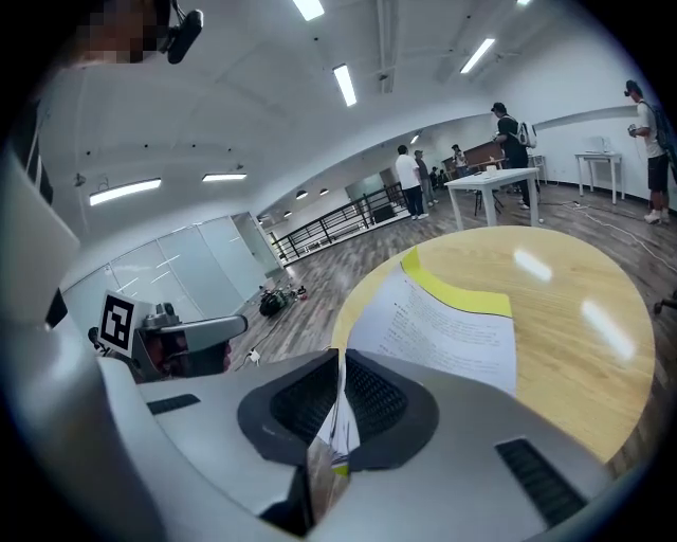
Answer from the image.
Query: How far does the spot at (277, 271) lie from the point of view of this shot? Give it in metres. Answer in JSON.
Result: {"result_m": 5.5}
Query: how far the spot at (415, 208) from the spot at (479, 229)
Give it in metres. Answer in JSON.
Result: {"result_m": 3.5}
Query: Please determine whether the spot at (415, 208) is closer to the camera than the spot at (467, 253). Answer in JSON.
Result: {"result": false}
